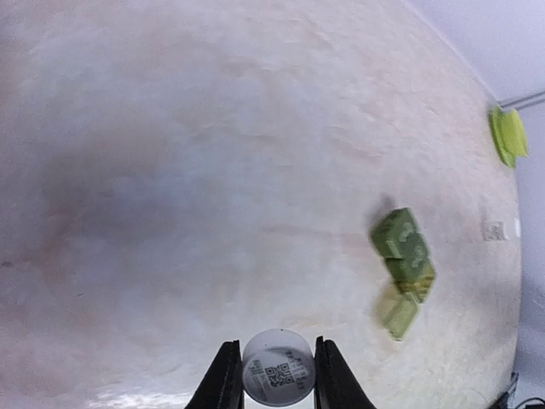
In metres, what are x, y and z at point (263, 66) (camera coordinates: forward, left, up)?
(0.217, 0.008, 0.107)

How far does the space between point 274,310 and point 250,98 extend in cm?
14.8

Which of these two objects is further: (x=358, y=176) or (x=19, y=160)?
(x=358, y=176)

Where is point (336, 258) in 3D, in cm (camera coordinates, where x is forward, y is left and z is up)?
(22.5, -4.8, -4.1)

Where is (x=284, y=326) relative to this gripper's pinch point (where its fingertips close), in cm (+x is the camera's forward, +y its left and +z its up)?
(9.9, -0.6, -3.2)

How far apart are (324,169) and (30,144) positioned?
0.205 meters

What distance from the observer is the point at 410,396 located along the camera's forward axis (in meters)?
0.256

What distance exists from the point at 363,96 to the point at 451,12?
39.5cm

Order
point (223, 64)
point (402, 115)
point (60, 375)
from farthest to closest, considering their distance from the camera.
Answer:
point (402, 115)
point (223, 64)
point (60, 375)

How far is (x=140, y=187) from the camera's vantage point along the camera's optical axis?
15.9 centimetres

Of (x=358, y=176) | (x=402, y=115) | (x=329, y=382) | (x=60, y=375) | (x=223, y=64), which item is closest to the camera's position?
(x=329, y=382)

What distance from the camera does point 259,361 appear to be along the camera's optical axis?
8.1cm

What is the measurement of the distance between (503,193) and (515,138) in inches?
4.89

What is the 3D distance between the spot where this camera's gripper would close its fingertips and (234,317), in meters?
0.088

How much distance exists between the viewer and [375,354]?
0.235 meters

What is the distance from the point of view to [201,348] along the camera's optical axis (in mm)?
162

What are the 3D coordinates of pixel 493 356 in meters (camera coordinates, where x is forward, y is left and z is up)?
(0.399, -0.403, -0.278)

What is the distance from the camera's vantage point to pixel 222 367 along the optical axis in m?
0.072

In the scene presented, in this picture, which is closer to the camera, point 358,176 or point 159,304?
point 159,304

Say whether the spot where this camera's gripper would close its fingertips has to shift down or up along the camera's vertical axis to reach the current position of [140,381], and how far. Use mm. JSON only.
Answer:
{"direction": "down", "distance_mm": 50}

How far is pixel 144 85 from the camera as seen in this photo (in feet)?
0.549

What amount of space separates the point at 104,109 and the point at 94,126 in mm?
12

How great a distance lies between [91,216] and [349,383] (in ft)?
0.479

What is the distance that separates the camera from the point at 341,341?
217 millimetres

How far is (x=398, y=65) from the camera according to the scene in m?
0.329

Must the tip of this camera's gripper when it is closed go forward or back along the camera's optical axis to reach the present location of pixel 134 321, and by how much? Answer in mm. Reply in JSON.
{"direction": "forward", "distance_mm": 51}
